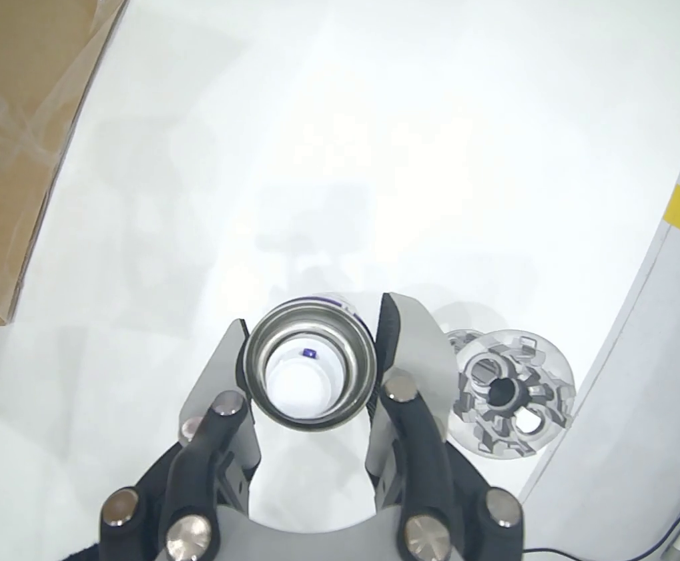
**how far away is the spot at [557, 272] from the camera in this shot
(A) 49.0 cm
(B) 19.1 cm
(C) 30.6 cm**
B

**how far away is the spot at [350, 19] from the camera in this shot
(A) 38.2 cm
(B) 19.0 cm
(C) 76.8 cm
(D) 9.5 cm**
B

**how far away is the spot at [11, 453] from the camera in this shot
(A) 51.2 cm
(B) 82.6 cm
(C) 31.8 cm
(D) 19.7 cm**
D

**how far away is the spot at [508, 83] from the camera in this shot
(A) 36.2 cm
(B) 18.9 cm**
B

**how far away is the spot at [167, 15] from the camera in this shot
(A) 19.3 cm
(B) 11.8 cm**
A

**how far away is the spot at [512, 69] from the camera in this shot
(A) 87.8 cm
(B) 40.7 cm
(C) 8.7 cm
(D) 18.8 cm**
D

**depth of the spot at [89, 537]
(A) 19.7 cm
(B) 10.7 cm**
A

